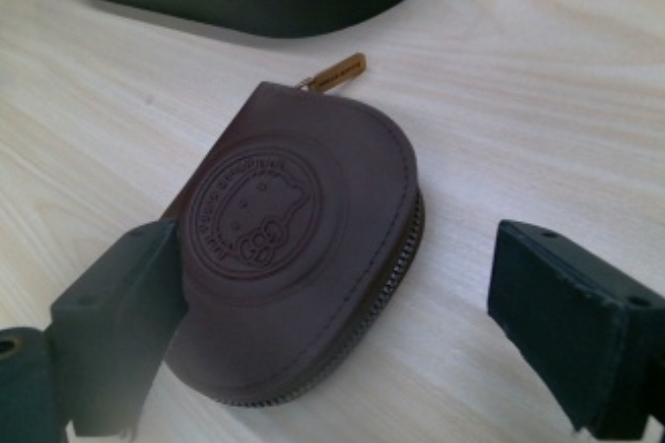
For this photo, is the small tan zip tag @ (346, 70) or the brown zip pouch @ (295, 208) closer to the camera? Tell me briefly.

The brown zip pouch is closer to the camera.

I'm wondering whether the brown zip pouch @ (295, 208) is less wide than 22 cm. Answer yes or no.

yes

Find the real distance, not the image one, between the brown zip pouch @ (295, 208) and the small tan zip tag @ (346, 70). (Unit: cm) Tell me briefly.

Around 7.3 cm.

